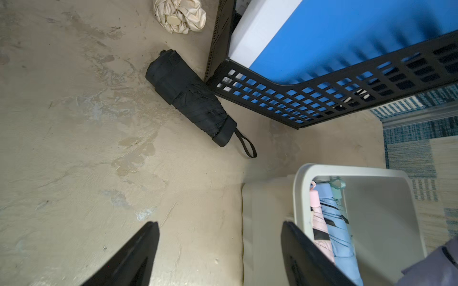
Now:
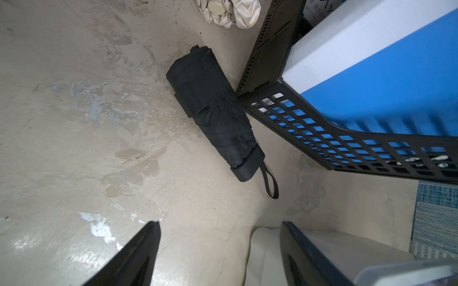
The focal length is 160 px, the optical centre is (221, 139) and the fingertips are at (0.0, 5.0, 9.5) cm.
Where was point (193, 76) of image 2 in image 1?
[165, 72]
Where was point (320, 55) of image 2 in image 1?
[249, 35]
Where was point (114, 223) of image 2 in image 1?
[128, 195]
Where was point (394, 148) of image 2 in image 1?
[323, 89]
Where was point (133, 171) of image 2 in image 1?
[135, 154]
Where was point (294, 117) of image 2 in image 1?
[250, 87]
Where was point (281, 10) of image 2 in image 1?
[224, 12]
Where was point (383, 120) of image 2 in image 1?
[311, 71]
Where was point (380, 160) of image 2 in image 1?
[322, 104]
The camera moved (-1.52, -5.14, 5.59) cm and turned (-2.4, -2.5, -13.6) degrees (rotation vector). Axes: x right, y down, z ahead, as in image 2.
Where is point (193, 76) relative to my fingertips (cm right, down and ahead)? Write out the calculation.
In image 1: (165, 72)
Lens distortion: small, but non-square pixels can throw off triangulation
Depth ≈ 17.2 cm
Right of the camera ≈ -3.0 cm
Down from the camera ≈ -6.3 cm
Offset = (right, down, depth) - fingertips = (-3.0, -6.3, 17.2) - (0.0, 5.0, 9.5) = (-3.0, -11.3, 7.7) cm
Would the fingertips close on that exact spot? no
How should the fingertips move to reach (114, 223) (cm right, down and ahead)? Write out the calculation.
In image 1: (128, 195)
Lens distortion: small
Without the rotation = (128, 195) rotated by (2.4, 2.5, 13.6) degrees = (129, 165)
Parallax in y = 165 - 223 = -58 px
Pixels from centre = 165 - 139 = 26 px
Depth = (focal length × move down - pixels from centre × move ahead) / parallax = (160 × (-5.14) - 26 × 5.59) / (-58) = (-822.4 - 145.34) / (-58) = -967.74 / (-58) = 16.7 cm
Right of the camera ≈ -11.1 cm
Down from the camera ≈ 8.3 cm
Offset = (right, down, depth) - fingertips = (-11.1, 8.3, 16.7) - (0.0, 5.0, 9.5) = (-11.1, 3.3, 7.2) cm
Would the fingertips close on that exact spot? no
